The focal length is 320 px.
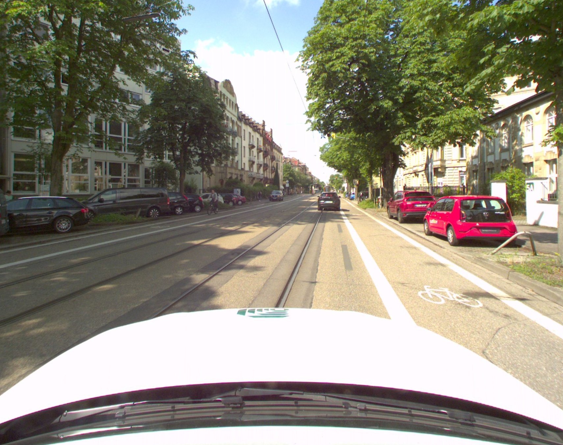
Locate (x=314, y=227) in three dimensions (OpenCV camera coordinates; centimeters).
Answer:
(138, 17, 1410)

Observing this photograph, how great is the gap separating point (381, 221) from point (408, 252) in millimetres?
8756

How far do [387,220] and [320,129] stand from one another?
15104mm

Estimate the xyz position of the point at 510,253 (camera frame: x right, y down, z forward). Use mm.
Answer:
(5327, 672, 8028)

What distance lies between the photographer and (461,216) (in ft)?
31.8

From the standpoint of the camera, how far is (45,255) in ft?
24.2

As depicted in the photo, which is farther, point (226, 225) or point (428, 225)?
point (226, 225)

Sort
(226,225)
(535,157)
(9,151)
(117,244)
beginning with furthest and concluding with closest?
1. (535,157)
2. (9,151)
3. (226,225)
4. (117,244)

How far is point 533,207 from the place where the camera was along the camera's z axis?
13772 millimetres

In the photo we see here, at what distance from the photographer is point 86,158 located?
2392 centimetres

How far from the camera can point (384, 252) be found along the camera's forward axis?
8.28 m

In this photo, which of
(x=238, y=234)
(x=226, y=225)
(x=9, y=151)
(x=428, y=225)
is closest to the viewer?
(x=238, y=234)

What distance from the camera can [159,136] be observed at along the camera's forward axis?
2253 cm

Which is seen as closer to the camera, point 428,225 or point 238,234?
point 238,234

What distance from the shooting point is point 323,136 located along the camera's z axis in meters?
30.7

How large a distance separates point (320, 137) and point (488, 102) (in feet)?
46.7

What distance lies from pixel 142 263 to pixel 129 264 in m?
0.26

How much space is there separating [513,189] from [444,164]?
29.1m

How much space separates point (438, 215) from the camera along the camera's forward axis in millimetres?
10891

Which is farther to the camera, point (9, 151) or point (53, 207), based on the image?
point (9, 151)

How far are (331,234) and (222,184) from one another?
1670 inches

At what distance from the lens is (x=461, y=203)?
31.7ft

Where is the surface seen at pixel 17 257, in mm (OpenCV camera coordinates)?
(-6306, 816, 7288)
